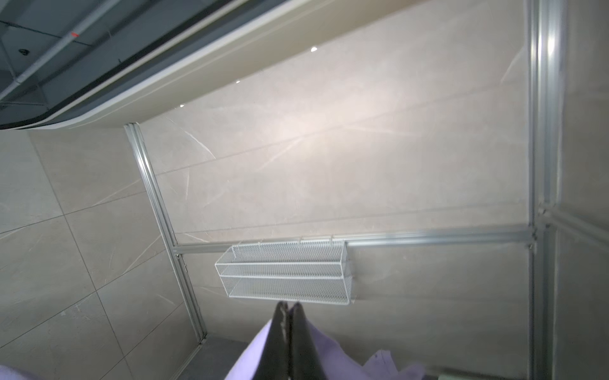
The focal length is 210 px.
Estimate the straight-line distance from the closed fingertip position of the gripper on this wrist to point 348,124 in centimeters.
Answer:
54.9

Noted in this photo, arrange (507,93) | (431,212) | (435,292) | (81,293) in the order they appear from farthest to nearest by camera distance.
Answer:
(81,293), (435,292), (431,212), (507,93)

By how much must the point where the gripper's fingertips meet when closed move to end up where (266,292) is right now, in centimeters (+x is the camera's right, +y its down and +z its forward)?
(-8.0, 26.3, 61.0)

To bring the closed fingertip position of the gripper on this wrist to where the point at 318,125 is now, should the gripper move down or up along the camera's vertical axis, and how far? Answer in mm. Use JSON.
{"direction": "up", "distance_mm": 223}

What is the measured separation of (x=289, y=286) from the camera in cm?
70.0

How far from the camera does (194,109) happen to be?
0.734m

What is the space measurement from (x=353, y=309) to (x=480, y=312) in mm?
345

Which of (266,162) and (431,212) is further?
(266,162)

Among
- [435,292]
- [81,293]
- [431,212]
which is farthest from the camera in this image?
[81,293]

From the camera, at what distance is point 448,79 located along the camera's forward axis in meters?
0.477

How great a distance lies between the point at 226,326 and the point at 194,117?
0.848 metres

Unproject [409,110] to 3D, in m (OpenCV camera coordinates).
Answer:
(0.287, -0.183, 0.517)

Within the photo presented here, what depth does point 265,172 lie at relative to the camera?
27.57 inches

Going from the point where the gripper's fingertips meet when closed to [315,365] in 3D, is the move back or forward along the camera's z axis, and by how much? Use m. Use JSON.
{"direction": "back", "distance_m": 0.034}

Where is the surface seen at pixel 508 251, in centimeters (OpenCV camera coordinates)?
(53.6, 14.0, 52.4)

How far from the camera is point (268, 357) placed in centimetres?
6.4

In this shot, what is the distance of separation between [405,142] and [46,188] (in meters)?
1.018

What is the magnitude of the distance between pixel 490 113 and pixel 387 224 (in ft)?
1.083

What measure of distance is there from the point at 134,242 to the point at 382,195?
0.908 meters

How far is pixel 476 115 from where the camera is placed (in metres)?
0.477

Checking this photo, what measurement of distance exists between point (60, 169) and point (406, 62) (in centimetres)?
102.0

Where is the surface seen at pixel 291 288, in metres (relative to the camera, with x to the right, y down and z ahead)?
(0.002, 0.296, 0.685)

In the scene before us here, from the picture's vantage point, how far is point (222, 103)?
27.13 inches

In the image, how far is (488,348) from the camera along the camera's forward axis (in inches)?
23.64

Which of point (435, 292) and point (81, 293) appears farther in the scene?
point (81, 293)

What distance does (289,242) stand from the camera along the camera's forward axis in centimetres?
71.8

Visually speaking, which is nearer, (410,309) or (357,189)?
(357,189)
